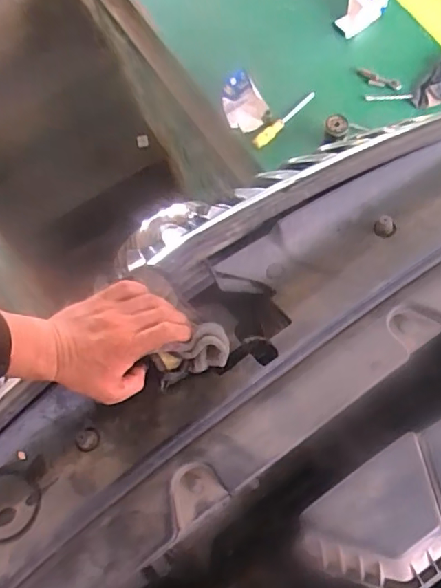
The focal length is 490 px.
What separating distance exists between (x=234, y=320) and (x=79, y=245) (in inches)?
73.73

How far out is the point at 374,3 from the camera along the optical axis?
1.54 metres

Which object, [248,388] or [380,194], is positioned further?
[380,194]

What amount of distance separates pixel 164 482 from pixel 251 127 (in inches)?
50.05

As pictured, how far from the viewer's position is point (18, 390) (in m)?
0.54

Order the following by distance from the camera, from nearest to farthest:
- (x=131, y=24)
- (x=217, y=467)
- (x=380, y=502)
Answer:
(x=380, y=502) → (x=217, y=467) → (x=131, y=24)

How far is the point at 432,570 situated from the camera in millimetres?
413

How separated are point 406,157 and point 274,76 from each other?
4.018 feet

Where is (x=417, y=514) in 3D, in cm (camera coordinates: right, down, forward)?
(18.0, 20.3, 39.9)

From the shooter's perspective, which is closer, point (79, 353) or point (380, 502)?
point (380, 502)

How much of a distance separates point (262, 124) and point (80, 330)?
3.842ft

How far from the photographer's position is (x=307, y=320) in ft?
1.79

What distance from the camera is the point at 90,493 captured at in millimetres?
501

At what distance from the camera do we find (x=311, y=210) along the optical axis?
58.9 cm

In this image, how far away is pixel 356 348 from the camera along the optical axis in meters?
0.52

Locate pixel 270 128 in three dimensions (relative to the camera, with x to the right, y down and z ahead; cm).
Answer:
(15.2, -44.8, 146.7)

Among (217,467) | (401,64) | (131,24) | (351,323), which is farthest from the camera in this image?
(131,24)

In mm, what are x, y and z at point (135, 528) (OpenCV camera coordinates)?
(-85, 237, 467)

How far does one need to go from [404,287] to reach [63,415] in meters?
0.41

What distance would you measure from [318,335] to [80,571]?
0.34m

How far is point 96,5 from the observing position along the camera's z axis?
1897 millimetres

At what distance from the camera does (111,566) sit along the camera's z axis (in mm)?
451

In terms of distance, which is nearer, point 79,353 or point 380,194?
point 79,353
